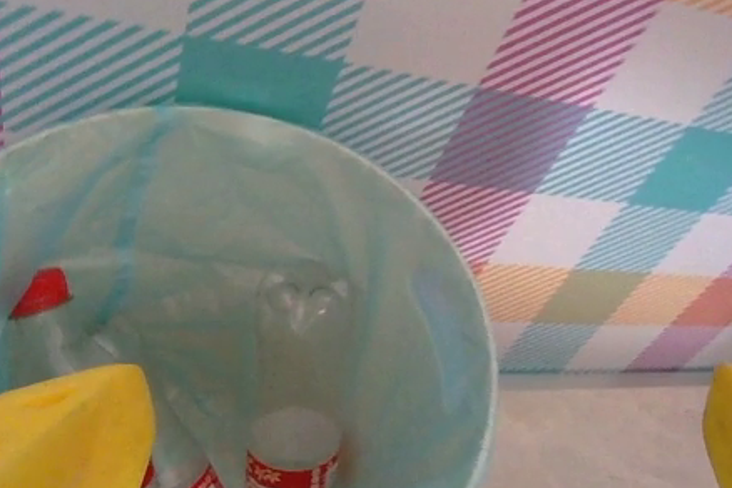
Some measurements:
Input: Which horizontal direction in the camera image points from the bottle at (301, 303) toward the red cap at (49, 289): right or left? Format: JSON
Output: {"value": "left"}
Input: Which is horizontally closer to the left edge of the image, the bottle at (301, 303) or the red cap at (49, 289)? Format: JSON
Output: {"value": "the red cap"}
